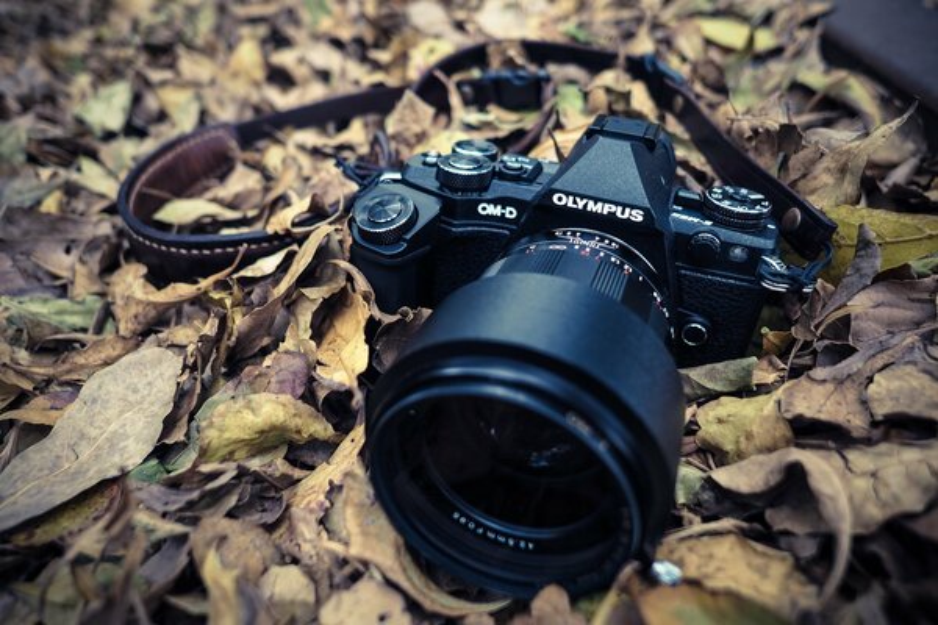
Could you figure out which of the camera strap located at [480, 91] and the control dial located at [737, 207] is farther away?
The camera strap
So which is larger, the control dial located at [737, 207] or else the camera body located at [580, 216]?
The camera body
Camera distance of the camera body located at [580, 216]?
27.7 centimeters
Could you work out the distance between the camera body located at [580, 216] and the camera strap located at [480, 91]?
14.0 centimeters
